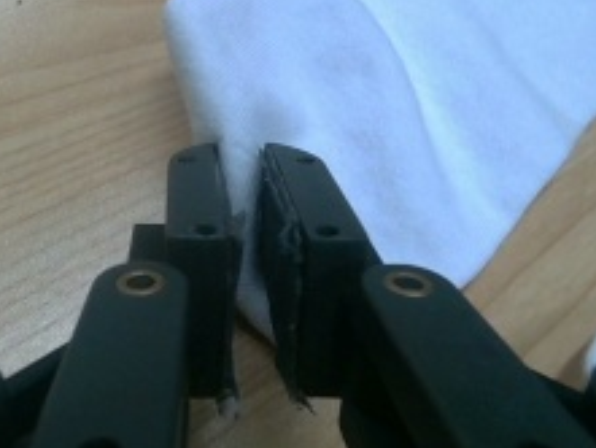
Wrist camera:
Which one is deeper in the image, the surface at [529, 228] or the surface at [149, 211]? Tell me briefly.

That would be the surface at [529, 228].

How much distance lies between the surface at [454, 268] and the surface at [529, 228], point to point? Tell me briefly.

About 3 centimetres apart.

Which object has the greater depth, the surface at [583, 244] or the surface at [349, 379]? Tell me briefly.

My answer is the surface at [583, 244].

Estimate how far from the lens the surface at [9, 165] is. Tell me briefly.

Looks like 11 centimetres.

